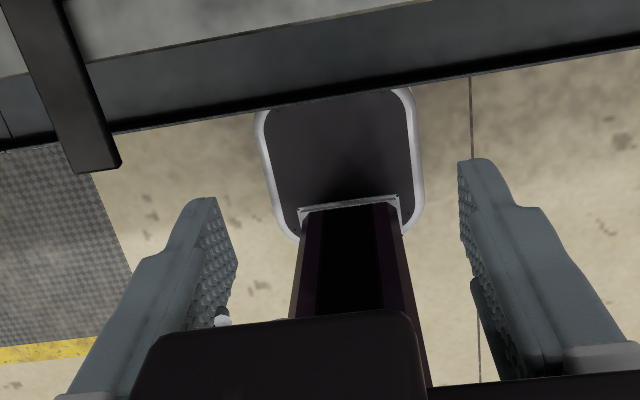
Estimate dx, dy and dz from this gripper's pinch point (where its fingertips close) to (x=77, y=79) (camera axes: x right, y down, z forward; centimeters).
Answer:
(-13.8, -7.0, 10.7)

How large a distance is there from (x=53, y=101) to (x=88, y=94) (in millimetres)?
21

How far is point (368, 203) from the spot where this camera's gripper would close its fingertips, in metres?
1.094

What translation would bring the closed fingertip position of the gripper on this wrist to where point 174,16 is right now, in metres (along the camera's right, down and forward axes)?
(-0.082, -0.101, 0.098)

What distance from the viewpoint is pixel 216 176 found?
4.998 ft

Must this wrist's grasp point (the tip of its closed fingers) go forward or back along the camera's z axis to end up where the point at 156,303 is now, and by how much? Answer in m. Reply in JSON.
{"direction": "back", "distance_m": 0.044}

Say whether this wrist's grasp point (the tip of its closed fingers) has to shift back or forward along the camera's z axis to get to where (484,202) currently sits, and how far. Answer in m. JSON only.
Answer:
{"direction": "back", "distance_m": 0.033}

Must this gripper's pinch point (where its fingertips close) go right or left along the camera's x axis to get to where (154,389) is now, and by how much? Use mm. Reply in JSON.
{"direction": "left", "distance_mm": 24}

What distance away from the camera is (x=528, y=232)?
110 mm

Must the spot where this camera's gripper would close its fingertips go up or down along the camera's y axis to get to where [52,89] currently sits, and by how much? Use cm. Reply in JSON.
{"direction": "up", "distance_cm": 6.6}

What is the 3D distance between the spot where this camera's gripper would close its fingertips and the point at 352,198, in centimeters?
110.7

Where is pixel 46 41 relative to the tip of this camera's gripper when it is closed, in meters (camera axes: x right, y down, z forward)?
(-0.150, -0.088, 0.098)

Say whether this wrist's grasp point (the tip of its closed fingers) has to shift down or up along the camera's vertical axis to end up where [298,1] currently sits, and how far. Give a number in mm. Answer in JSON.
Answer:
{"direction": "up", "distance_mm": 106}

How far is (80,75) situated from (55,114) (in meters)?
0.029

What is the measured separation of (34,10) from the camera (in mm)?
250

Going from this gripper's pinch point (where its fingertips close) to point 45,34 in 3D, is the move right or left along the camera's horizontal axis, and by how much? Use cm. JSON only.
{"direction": "left", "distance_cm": 14.9}

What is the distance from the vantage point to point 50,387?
198.1 cm

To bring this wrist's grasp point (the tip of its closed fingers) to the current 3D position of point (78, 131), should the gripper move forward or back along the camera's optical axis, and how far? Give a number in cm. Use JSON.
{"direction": "forward", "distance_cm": 12.0}

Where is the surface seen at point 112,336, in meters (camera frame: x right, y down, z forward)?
(-0.045, 0.030, 0.106)

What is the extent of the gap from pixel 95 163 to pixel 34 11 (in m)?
0.085
